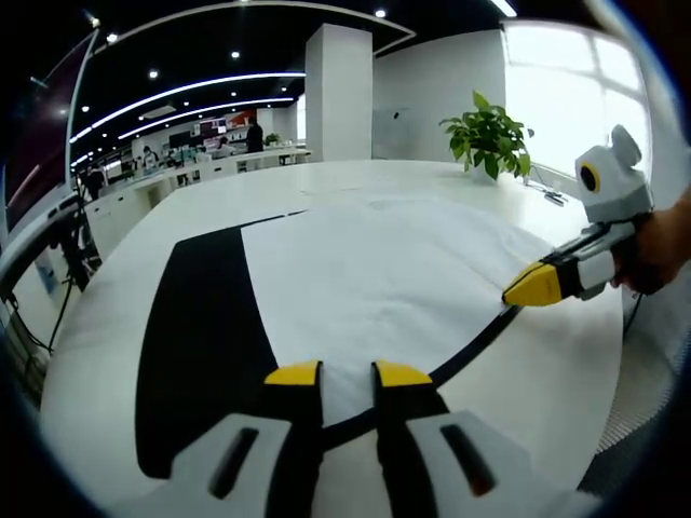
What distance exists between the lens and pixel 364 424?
91mm

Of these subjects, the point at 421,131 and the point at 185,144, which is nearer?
the point at 421,131

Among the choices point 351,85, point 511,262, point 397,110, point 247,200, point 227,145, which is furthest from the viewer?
point 227,145

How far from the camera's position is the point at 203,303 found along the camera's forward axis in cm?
16.6

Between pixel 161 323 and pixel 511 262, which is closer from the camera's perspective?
pixel 161 323

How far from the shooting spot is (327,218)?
1.038 ft

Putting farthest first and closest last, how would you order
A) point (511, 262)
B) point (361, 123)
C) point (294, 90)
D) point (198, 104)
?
point (294, 90) → point (198, 104) → point (361, 123) → point (511, 262)

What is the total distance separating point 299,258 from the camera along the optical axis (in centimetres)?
22.7

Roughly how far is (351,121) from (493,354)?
10.085ft

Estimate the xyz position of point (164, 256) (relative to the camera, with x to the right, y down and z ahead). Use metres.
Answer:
(-0.255, -0.004, 0.241)

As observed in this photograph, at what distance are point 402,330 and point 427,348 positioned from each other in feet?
0.07

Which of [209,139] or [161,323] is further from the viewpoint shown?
[209,139]

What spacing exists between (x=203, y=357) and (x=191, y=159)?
5.89m

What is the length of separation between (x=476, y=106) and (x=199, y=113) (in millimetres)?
7197

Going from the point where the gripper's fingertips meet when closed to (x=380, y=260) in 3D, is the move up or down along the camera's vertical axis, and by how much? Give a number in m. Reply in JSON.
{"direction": "up", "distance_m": 0.057}

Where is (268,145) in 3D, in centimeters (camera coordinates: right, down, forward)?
(-189.1, -270.3, 467.8)

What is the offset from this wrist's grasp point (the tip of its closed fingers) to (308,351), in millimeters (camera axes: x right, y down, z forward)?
(-28, -1, 15)

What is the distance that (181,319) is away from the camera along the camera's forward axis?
147 millimetres

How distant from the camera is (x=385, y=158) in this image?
3.48 metres

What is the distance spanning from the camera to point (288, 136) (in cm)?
594.6

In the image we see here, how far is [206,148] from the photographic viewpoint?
356.3 cm

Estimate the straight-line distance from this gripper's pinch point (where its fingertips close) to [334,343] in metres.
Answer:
0.02

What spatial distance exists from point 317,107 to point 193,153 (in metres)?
3.68

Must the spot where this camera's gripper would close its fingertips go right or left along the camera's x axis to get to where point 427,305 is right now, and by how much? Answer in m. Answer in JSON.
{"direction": "right", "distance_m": 0.055}

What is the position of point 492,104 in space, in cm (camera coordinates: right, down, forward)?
(163.2, -174.5, 171.3)

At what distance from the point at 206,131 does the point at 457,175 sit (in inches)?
195.64

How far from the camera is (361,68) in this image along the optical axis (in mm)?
2214
